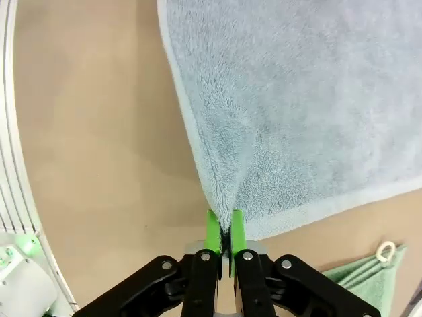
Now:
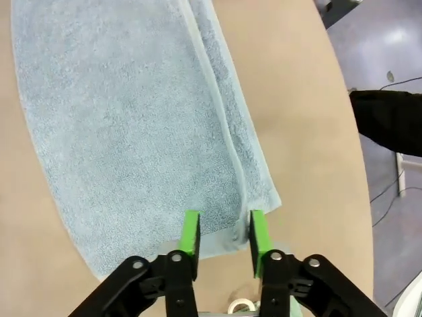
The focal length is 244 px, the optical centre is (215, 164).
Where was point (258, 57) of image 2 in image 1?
out of view
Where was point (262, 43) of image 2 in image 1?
out of view
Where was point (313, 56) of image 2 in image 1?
out of view
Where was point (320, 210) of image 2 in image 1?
out of view
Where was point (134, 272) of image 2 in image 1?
on the gripper
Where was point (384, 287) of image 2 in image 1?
hidden
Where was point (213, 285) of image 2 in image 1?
[383, 225]
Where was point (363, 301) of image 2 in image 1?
on the gripper
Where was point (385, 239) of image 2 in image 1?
hidden
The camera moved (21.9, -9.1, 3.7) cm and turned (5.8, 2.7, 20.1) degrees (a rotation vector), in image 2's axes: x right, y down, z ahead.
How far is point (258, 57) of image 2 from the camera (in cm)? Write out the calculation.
In image 1: out of view, so can't triangulate
Depth by eye ≈ 19.5 cm
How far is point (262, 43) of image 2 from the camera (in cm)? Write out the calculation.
In image 1: out of view, so can't triangulate
Depth by eye ≈ 19.4 cm
